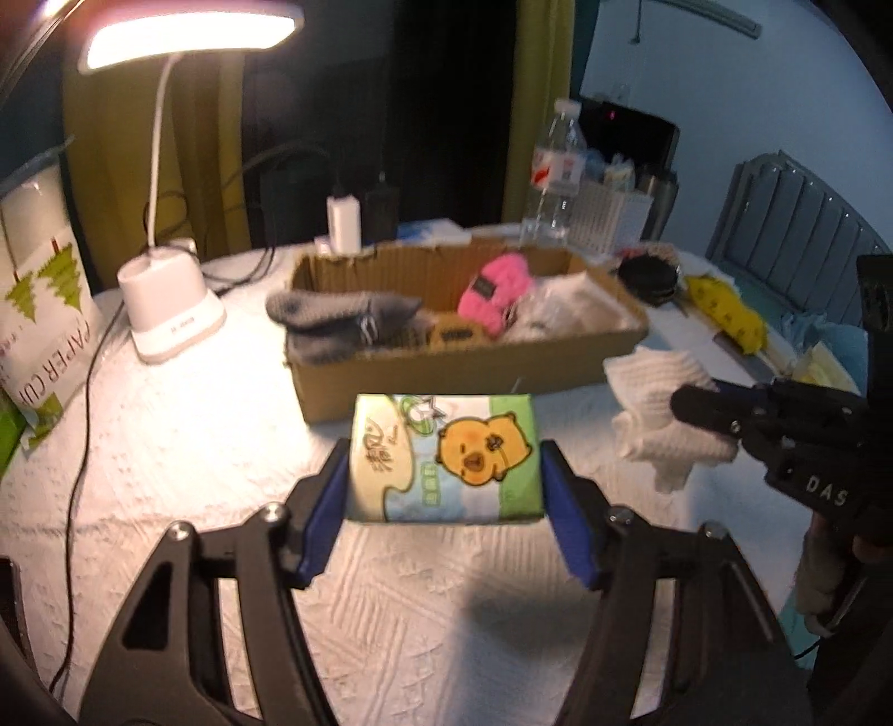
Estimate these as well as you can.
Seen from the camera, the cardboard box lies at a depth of 29.4 cm.
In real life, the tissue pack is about 6.1 cm long.
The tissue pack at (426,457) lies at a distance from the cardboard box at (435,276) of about 21.6 cm.
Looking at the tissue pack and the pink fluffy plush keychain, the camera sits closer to the tissue pack.
